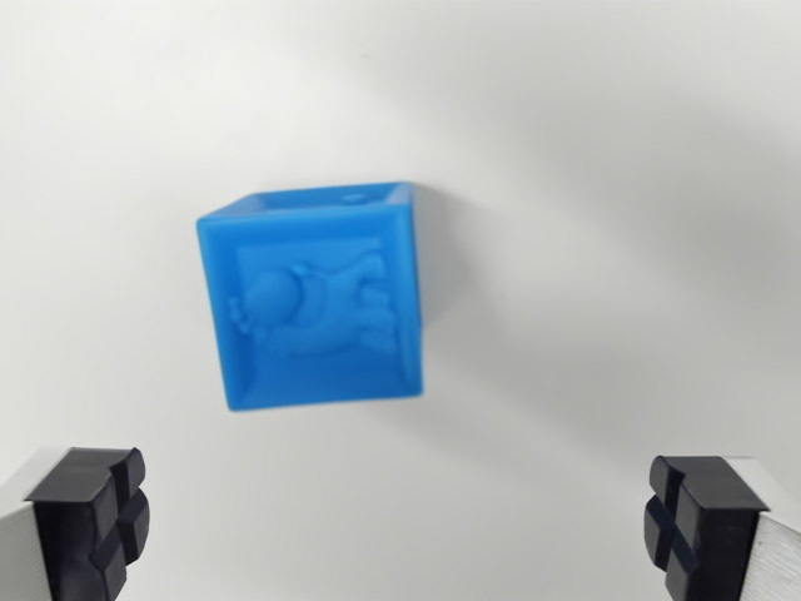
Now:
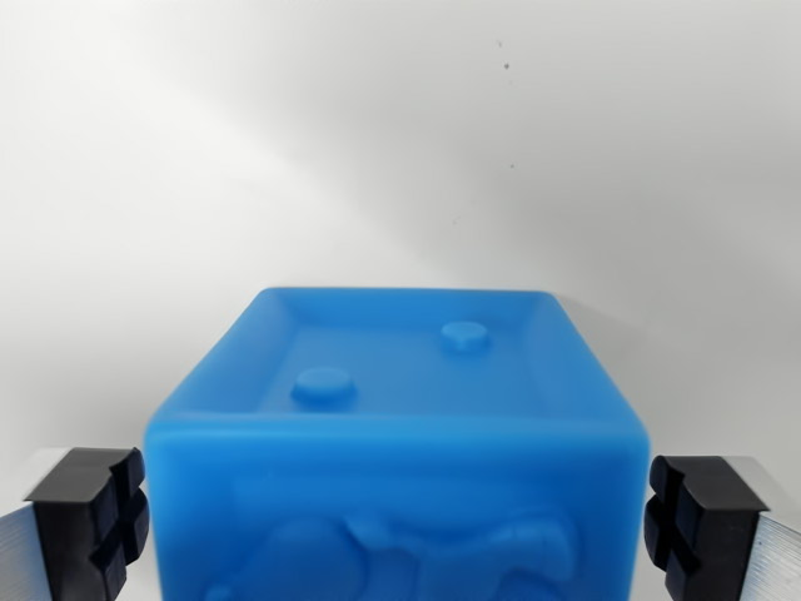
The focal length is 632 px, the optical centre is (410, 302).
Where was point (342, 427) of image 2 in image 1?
[281, 220]
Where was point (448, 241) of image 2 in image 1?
[346, 159]
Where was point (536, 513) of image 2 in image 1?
[367, 250]
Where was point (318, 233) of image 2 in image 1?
[276, 162]
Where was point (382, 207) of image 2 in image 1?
[308, 144]
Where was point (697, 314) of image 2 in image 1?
[485, 186]
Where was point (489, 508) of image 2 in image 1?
[348, 251]
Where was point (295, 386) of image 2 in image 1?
[263, 214]
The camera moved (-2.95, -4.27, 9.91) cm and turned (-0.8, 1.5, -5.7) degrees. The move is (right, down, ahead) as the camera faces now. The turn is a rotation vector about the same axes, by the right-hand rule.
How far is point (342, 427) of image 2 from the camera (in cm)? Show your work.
Match in image 1: (281, 220)
Lens distortion: small
Corrected for the turn = (281, 220) rotated by (0.8, -1.5, 5.7) degrees = (273, 197)
Parallax in y = 197 - 427 = -230 px
Pixels from centre = 197 - 302 = -105 px
Depth = (focal length * move down - pixels from centre * move ahead) / parallax = (632 * (-4.27) - (-105) * 9.91) / (-230) = (-2698.64 - (-1040.55)) / (-230) = -1658.09 / (-230) = 7.2 cm
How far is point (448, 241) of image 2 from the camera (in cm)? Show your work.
Match in image 1: (346, 159)
Lens distortion: small
Corrected for the turn = (346, 159) rotated by (0.8, -1.5, 5.7) degrees = (344, 143)
Parallax in x = 344 - 448 = -104 px
Pixels from centre = 344 - 410 = -66 px
Depth = (focal length * move right - pixels from centre * move ahead) / parallax = (632 * (-2.95) - (-66) * 9.91) / (-104) = (-1864.4 - (-654.06)) / (-104) = -1210.34 / (-104) = 11.6 cm
